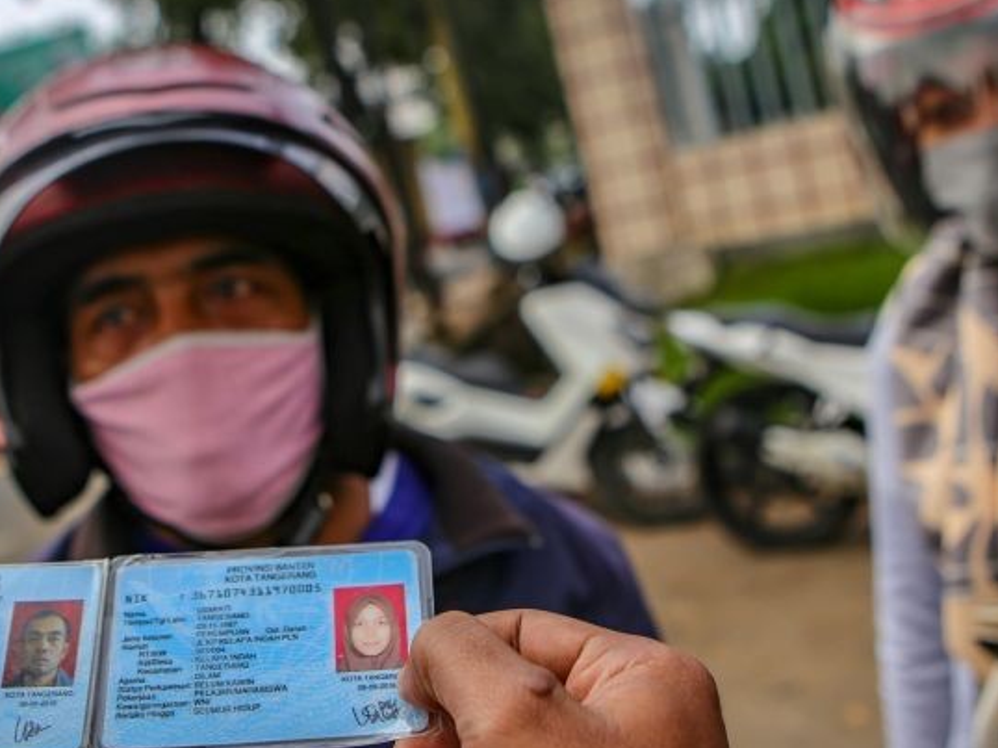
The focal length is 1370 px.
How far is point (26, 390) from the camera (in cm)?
79.5
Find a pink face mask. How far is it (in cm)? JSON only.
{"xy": [210, 427], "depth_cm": 72.9}
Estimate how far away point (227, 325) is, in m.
0.767
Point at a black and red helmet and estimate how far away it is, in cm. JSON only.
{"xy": [153, 192], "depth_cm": 73.8}
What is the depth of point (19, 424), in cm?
79.4
